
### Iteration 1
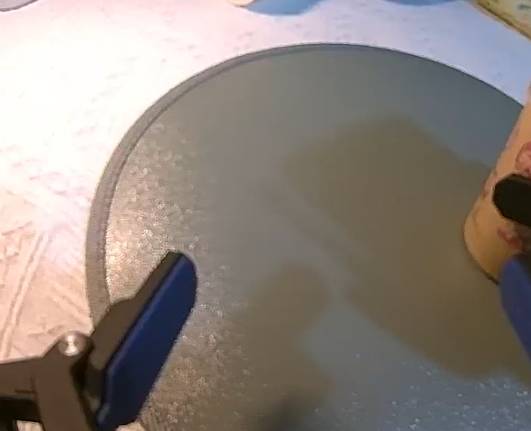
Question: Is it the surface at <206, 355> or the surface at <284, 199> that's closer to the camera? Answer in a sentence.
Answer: That would be the surface at <206, 355>.

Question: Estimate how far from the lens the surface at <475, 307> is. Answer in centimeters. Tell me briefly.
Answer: 17.3 centimeters from the camera.

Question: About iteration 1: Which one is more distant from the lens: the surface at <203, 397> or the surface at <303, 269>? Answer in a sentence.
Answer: It's the surface at <303, 269>.

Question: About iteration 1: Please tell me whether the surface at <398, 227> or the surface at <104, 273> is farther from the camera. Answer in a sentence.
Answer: It would be the surface at <398, 227>.


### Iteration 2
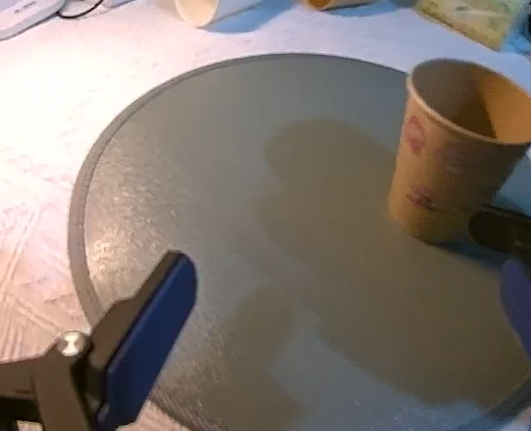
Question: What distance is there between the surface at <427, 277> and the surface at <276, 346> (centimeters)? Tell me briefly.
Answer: ~8.7 centimeters

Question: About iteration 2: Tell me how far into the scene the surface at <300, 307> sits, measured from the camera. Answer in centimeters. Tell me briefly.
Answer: About 19.5 centimeters from the camera.

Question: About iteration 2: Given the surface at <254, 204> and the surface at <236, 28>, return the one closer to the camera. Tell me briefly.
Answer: The surface at <254, 204>, by the look of it.

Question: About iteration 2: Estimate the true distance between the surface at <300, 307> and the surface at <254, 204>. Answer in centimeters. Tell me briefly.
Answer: Looks like 6.6 centimeters.

